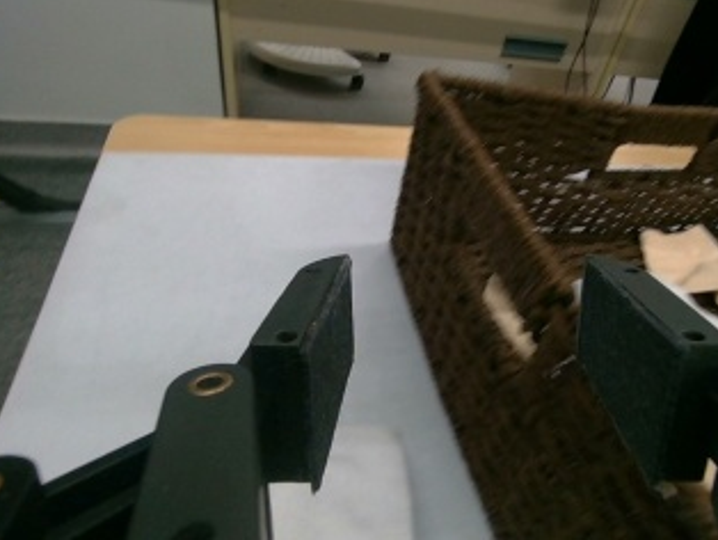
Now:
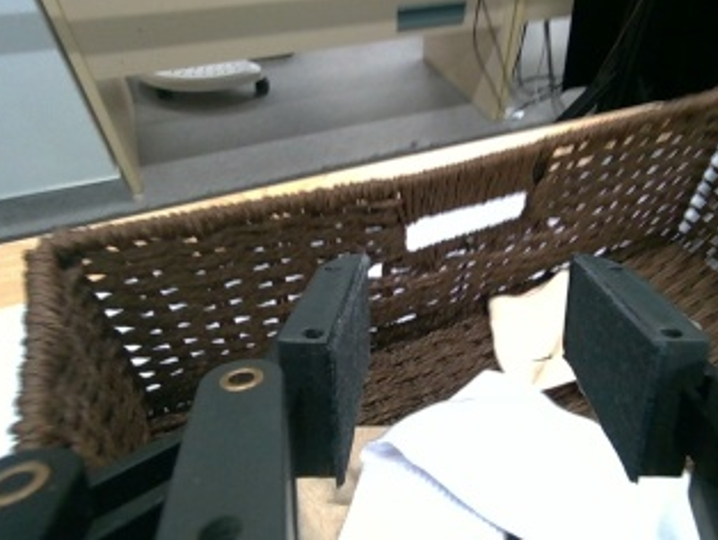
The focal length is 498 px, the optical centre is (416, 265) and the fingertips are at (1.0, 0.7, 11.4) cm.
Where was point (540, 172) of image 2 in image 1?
[713, 135]
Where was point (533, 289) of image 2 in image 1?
[674, 233]
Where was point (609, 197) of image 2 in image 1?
out of view
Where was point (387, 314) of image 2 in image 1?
[573, 216]
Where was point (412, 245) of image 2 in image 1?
[611, 165]
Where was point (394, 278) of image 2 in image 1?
[594, 184]
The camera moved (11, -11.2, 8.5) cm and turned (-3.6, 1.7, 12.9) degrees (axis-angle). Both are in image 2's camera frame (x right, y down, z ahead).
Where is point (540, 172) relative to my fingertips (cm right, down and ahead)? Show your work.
In image 1: (713, 135)
Lens distortion: small
Corrected for the turn = (713, 135) rotated by (3.6, -1.7, -12.9) degrees = (660, 41)
Shift in y = 41 - 172 = -131 px
Pixels from centre = 41 - 265 = -224 px
Depth = (focal length · move down - pixels from centre · move ahead) / shift = (498 · (-11.2) - (-224) · 8.5) / (-131) = (-5577.6 - (-1904)) / (-131) = -3673.6 / (-131) = 28.0 cm
Right of the camera = (x - centre x) · depth / focal length = (540 - 416) · 28.0 / 498 = 7.0 cm
Down from the camera = (y - centre y) · depth / focal length = (172 - 265) · 28.0 / 498 = -5.2 cm
Offset = (right, down, depth) - fingertips = (7.0, -5.2, 28.0) - (1.0, 0.7, 11.4) = (6.0, -5.9, 16.6) cm
Between the fingers? no
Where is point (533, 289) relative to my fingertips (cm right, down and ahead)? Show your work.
In image 1: (674, 233)
Lens distortion: small
Corrected for the turn = (674, 233) rotated by (3.6, -1.7, -12.9) degrees = (641, 147)
Shift in y = 147 - 289 = -142 px
Pixels from centre = 147 - 265 = -118 px
Depth = (focal length · move down - pixels from centre · move ahead) / shift = (498 · (-11.2) - (-118) · 8.5) / (-142) = (-5577.6 - (-1003)) / (-142) = -4574.6 / (-142) = 32.2 cm
Right of the camera = (x - centre x) · depth / focal length = (533 - 416) · 32.2 / 498 = 7.6 cm
Down from the camera = (y - centre y) · depth / focal length = (289 - 265) · 32.2 / 498 = 1.6 cm
Offset = (right, down, depth) - fingertips = (7.6, 1.6, 32.2) - (1.0, 0.7, 11.4) = (6.6, 0.9, 20.8) cm
Between the fingers? no
